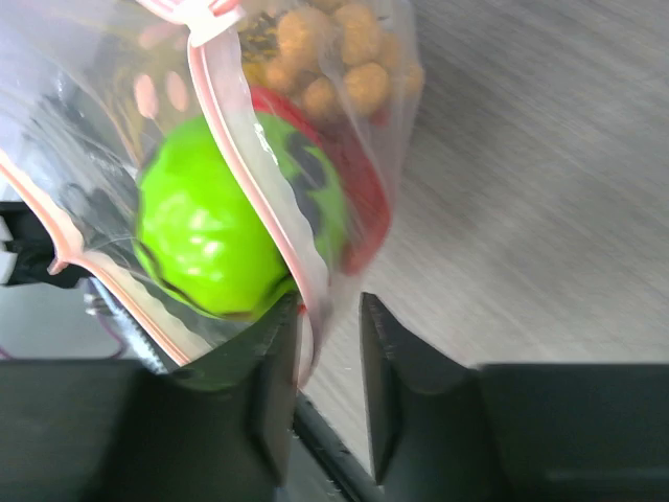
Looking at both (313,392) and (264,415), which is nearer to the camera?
(264,415)

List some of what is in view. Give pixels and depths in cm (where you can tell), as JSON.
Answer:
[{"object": "green round fruit", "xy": [203, 236]}, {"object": "pinkish zipper", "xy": [225, 137], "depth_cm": 11.5}]

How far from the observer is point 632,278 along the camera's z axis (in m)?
0.281

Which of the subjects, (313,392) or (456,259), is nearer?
(456,259)

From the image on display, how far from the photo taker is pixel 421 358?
8.5cm

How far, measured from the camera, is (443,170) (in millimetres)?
342

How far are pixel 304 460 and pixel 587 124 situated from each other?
1.293 feet

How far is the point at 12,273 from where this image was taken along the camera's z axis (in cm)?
39.8

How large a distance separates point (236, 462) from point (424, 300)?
0.299 metres

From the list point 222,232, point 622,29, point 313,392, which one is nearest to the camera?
point 222,232

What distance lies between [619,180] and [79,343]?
688 mm

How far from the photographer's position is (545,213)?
0.306 meters

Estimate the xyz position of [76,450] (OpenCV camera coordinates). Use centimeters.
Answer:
(-2.0, 1.5, 3.1)

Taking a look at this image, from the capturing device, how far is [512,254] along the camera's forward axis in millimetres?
318

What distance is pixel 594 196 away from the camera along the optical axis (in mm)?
291

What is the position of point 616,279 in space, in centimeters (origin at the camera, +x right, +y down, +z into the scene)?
(19.7, 2.1, 28.6)

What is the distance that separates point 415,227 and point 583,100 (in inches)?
6.06

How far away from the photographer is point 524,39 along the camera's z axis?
30.9 centimetres
